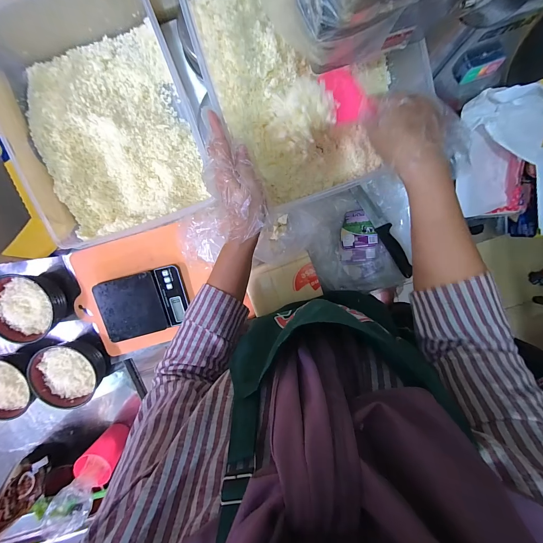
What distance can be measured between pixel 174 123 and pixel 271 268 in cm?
33.4

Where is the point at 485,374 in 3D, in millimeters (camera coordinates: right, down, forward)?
(210, 102, 267)

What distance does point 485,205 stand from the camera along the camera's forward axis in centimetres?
50.0

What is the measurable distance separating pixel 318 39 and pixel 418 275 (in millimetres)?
284

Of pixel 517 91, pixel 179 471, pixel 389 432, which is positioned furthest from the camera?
pixel 517 91

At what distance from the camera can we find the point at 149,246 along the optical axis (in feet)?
1.86

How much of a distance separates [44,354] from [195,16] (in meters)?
0.69

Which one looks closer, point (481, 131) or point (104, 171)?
point (481, 131)

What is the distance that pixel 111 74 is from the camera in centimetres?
50.1

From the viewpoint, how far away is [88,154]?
1.684 ft

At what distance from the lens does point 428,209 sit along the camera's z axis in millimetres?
305

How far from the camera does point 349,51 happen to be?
306mm

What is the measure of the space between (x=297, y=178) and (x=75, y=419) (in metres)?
0.78

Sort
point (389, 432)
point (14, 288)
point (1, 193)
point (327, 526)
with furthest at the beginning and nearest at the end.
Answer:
point (14, 288) → point (1, 193) → point (389, 432) → point (327, 526)

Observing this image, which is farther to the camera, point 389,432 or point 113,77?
point 113,77

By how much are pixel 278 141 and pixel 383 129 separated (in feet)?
0.50

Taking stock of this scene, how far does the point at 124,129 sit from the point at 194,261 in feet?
0.88

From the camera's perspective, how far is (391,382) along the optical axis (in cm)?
25.2

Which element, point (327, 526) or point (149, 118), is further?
point (149, 118)

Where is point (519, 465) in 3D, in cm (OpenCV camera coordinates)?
(16.5, 12.9, 18.0)

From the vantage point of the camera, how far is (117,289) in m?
0.56

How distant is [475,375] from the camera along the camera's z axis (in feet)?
0.89

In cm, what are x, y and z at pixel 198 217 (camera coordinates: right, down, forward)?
(-13.5, -10.1, 50.3)
